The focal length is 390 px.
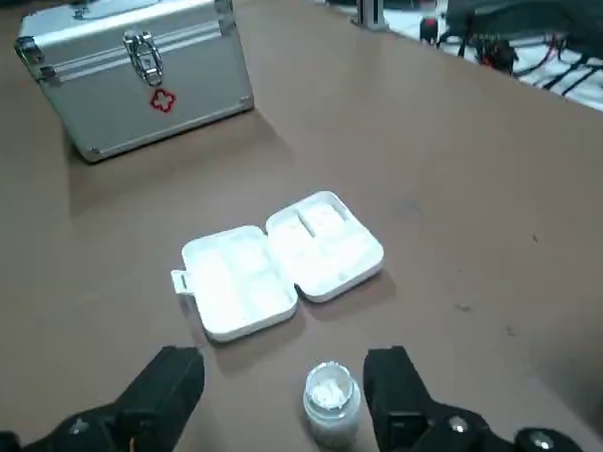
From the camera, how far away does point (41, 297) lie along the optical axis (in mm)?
359

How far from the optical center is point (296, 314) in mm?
307

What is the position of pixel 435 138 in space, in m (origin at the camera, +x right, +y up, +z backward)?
(0.161, 0.105, -0.464)

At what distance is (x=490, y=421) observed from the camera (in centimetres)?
23.0

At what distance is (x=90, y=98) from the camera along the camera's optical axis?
0.473 meters

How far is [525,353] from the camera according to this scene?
25.8 centimetres

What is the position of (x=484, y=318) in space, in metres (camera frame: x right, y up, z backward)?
(0.137, -0.069, -0.282)

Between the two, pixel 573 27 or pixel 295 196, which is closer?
pixel 295 196

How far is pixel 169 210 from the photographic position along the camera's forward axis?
0.431m

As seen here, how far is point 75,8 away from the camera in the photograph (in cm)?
47.9

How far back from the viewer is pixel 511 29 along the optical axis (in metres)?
0.630

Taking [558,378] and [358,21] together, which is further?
[358,21]

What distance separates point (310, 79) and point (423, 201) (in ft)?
1.152

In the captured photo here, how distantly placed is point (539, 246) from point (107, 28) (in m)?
0.503

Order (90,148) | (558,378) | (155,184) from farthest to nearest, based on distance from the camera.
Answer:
1. (90,148)
2. (155,184)
3. (558,378)

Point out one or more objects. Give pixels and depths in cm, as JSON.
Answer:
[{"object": "white plastic medicine box", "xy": [281, 266], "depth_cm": 32.9}, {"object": "small round medicine bottle", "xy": [331, 400], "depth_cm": 20.8}]

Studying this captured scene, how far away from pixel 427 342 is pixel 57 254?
371 mm

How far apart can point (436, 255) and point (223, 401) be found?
0.208 metres
